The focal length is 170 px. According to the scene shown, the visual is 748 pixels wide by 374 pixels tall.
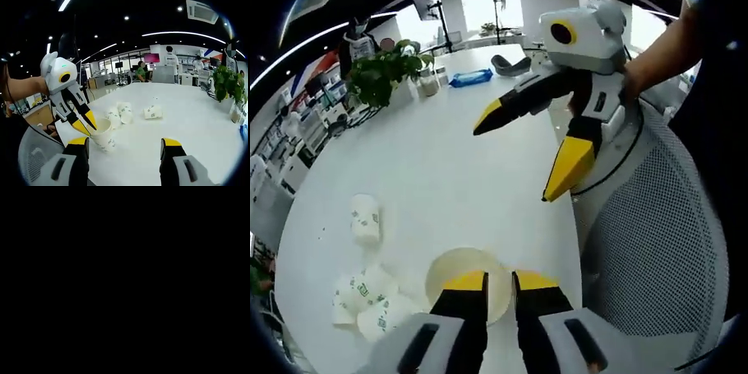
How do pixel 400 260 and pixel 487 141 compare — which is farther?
pixel 487 141

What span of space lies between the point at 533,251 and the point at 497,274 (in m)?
0.114

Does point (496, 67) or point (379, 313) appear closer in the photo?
point (379, 313)

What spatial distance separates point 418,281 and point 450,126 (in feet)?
1.211

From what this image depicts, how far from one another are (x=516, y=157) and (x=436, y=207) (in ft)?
0.582

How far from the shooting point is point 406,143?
16.34 inches

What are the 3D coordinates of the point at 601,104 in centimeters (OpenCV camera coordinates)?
(8.0, -6.4, 10.7)

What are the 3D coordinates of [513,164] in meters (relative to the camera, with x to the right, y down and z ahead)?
(0.027, -0.042, 0.322)

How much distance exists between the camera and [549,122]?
39.1 cm

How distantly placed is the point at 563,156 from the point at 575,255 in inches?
6.59

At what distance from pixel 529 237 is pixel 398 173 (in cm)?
31.3

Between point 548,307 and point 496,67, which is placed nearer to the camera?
point 548,307

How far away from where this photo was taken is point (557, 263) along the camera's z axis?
21.0cm

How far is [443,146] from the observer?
0.380m

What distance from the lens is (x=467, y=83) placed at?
0.592 m

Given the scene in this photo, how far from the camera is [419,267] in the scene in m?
0.224

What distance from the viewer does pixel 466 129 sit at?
41.0 centimetres

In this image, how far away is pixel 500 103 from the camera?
17.8 centimetres

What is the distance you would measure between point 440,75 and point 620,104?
0.740m

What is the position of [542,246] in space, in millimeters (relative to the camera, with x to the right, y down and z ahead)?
(62, 83, 228)

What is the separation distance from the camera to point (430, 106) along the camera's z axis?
1.748ft

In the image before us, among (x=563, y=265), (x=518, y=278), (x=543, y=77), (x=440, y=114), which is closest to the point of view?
(x=518, y=278)

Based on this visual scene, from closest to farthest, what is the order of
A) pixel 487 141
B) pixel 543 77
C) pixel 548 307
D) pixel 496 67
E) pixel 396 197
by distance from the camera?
pixel 548 307 → pixel 543 77 → pixel 396 197 → pixel 487 141 → pixel 496 67
